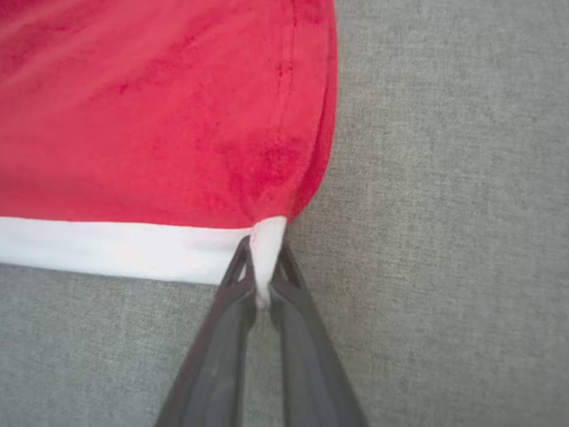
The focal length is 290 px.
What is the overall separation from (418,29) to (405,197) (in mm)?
69

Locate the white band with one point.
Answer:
(72,243)

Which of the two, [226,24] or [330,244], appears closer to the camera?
[330,244]

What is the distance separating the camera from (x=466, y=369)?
8.3 cm

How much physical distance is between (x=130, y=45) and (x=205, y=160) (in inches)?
2.56

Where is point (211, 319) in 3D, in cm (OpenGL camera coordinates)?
(-1.7, -2.4, -6.6)

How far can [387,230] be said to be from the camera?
9.4 centimetres

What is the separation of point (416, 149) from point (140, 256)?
4.06 inches

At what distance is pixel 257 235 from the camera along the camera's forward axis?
90 mm

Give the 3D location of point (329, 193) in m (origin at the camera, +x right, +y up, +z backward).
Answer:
(0.015, 0.007, -0.098)

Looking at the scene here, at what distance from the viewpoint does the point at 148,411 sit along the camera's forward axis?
0.298 ft

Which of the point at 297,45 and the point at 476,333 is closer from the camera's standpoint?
the point at 476,333

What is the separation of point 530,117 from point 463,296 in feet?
0.218

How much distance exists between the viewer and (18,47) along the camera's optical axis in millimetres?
124

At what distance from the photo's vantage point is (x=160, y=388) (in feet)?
0.301

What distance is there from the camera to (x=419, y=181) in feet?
0.320

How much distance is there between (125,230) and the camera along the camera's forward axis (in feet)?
0.339

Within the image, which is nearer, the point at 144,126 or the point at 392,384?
the point at 392,384
